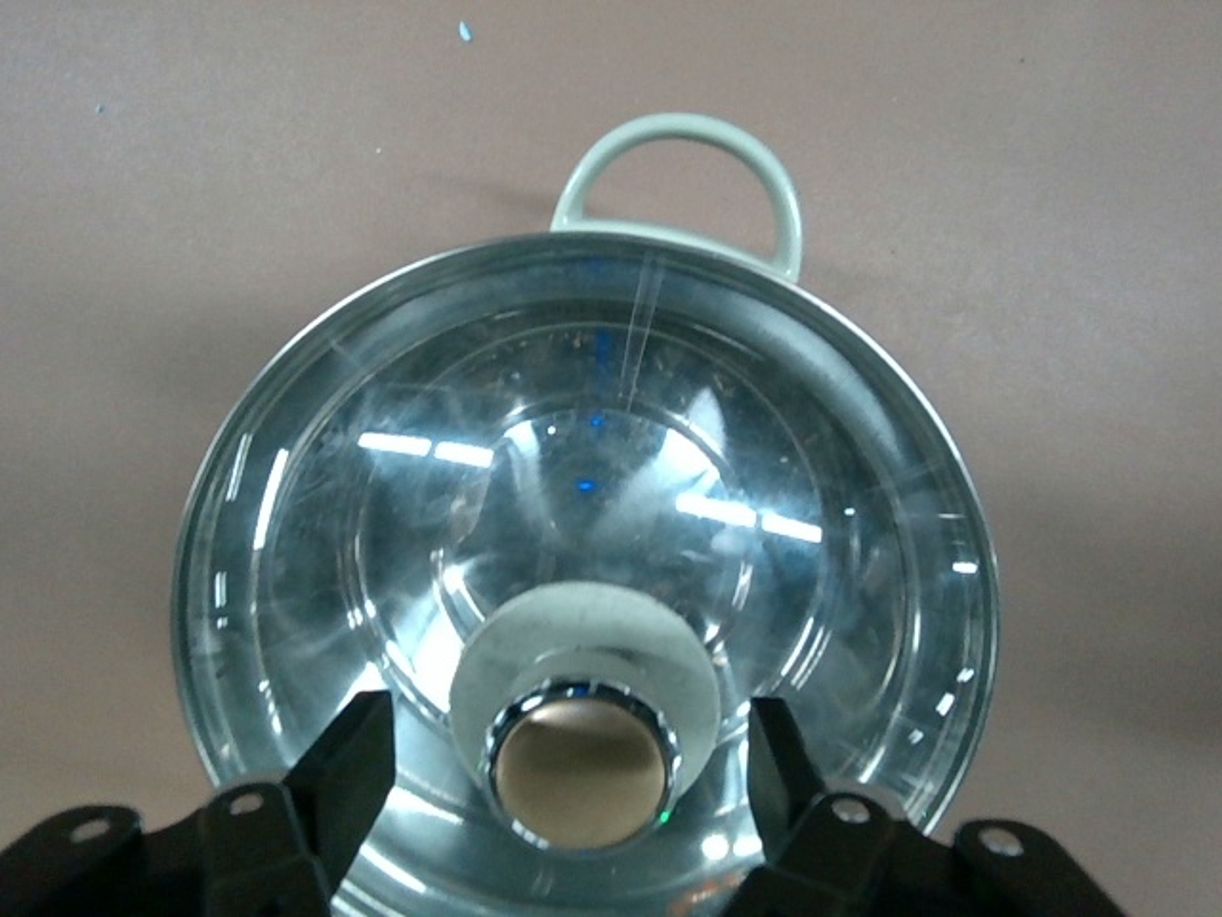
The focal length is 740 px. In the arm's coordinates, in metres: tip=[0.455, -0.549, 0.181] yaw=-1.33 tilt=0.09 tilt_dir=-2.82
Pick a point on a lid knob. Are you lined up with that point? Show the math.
Lid knob: at (573, 765)
Where the gripper would land: (570, 746)
Offset right in the picture ≈ 0.001 m
Offset up in the picture ≈ 0.003 m
Picture right, in the arm's axes = (cos(yaw), sin(yaw)) = (cos(-1.33), sin(-1.33)) = (0.238, -0.971)
Picture up, in the arm's axes = (-sin(yaw), cos(yaw)) = (0.971, 0.238)
Move = offset right × picture right + offset up × picture up = 0.001 × (0.238, -0.971) + 0.003 × (0.971, 0.238) = (0.003, 0.000) m
Goal = tip + move = (0.455, -0.549) + (0.003, 0.000) = (0.458, -0.549) m
Length of the move = √(0.003² + 0.000²) = 0.003 m
Lined up (within 0.02 m)? 0.003 < 0.02, so yes
